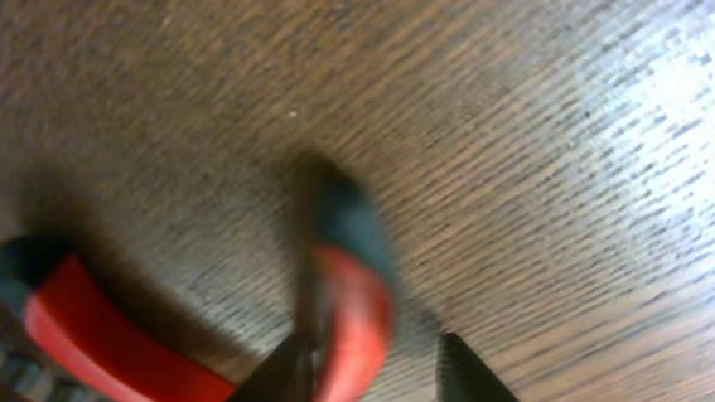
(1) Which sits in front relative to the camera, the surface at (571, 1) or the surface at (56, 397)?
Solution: the surface at (571, 1)
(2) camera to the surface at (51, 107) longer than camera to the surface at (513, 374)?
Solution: nope
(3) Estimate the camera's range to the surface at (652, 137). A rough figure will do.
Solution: around 7 centimetres
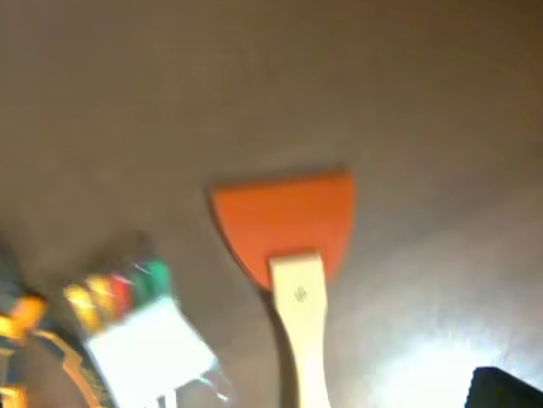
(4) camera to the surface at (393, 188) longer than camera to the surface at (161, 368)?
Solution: yep
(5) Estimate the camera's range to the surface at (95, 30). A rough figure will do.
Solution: around 32 centimetres
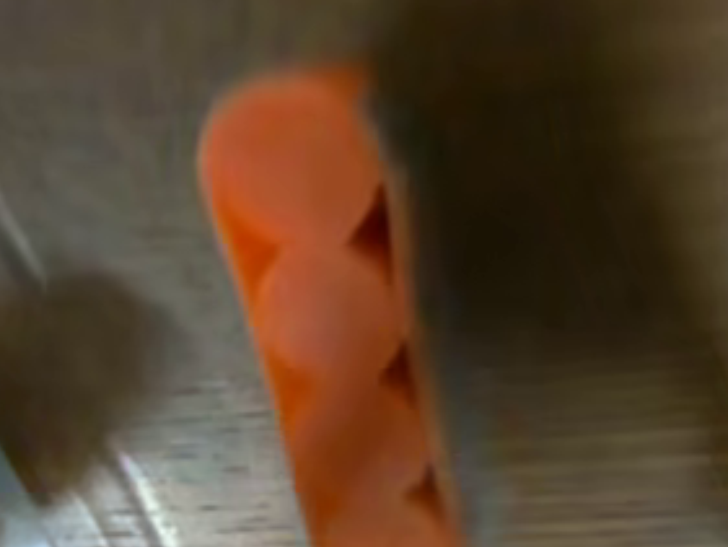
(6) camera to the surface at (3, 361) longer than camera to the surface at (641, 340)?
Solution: yep
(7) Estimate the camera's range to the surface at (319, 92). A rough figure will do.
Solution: around 7 centimetres
